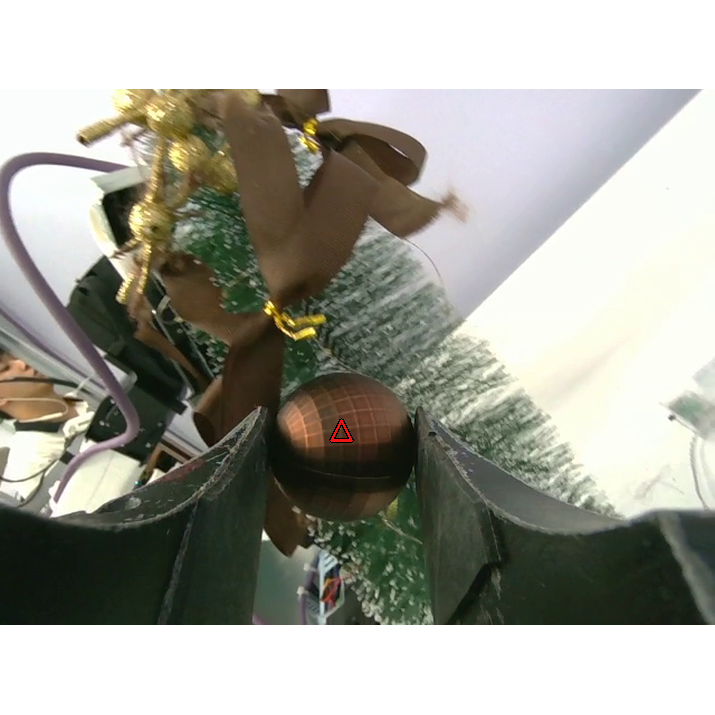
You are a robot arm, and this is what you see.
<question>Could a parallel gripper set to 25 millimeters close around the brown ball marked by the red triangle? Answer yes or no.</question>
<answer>No.</answer>
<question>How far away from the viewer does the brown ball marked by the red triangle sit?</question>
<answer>123 millimeters.</answer>
